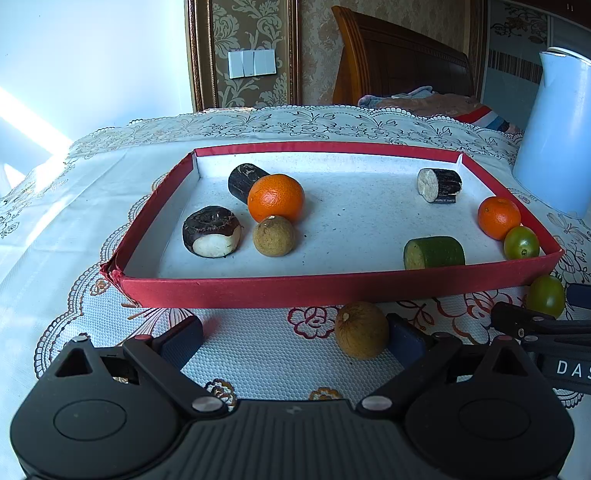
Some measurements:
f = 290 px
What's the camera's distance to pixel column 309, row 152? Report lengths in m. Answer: Its depth is about 0.298 metres.
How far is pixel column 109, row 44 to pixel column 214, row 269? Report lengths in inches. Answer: approx 31.2 inches
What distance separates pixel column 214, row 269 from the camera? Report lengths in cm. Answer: It's 19.1 centimetres away.
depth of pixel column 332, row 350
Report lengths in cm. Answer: I'd estimate 14.4 centimetres.
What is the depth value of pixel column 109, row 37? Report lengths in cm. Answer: Around 51.6 centimetres.
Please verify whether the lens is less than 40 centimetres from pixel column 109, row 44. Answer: No.
